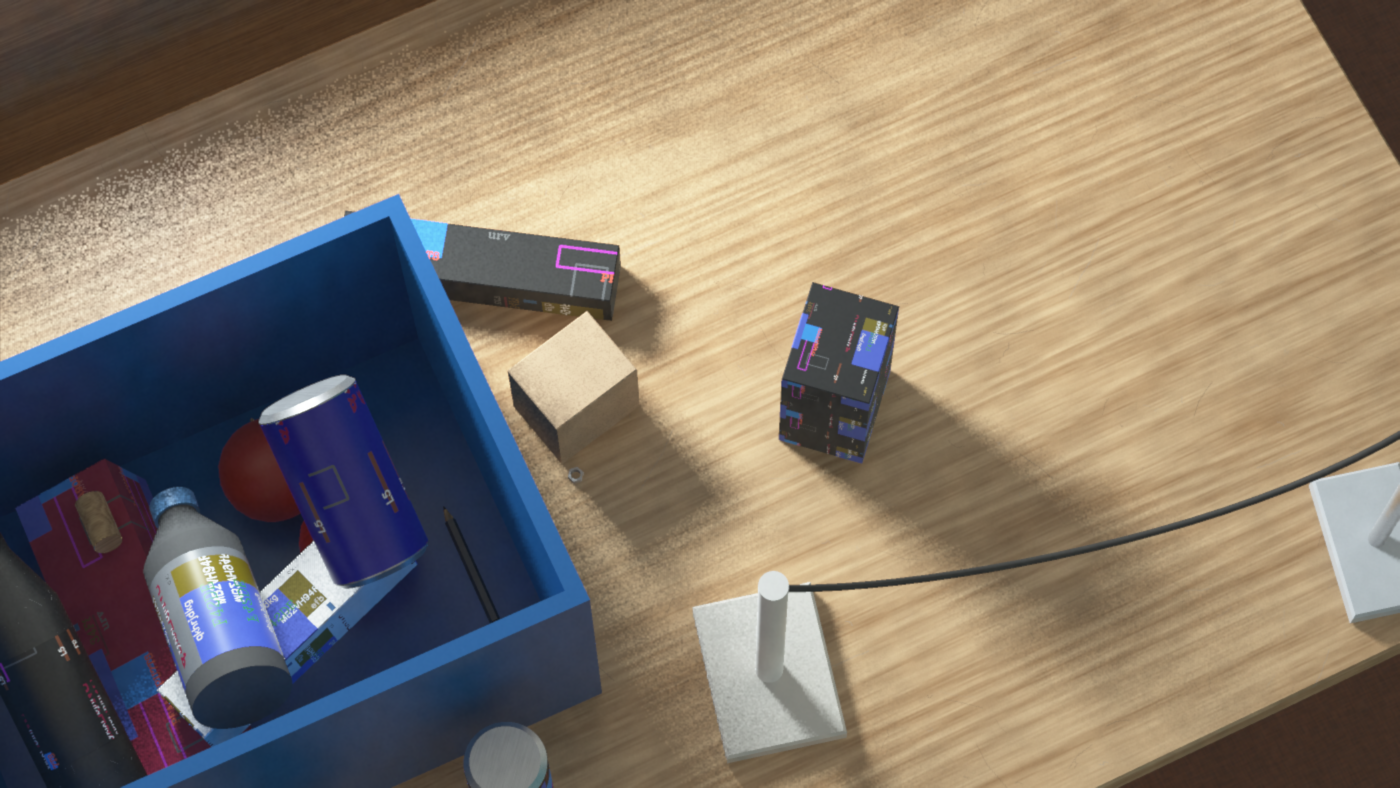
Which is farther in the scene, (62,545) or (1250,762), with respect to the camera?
(1250,762)

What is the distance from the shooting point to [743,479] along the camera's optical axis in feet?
7.478

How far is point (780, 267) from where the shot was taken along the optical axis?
2334 millimetres

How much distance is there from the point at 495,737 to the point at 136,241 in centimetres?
50.0

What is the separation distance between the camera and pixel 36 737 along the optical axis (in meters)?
2.080

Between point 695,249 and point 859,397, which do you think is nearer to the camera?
point 859,397

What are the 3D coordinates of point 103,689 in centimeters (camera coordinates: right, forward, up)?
(-38.1, 210.3, -18.9)

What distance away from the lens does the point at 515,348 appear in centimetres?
231.4

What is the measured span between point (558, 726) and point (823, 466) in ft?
0.849

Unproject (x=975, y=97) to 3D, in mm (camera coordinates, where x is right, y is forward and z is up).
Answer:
(199, 2379, 214)

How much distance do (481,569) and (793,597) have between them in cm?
21.5

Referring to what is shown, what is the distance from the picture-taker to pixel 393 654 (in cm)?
223.4

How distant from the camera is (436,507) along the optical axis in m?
2.271

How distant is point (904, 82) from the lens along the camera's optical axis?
2384mm

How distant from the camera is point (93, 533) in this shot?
2160 millimetres

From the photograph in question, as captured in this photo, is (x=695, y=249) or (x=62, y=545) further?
(x=695, y=249)

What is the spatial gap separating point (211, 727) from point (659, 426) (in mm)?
409
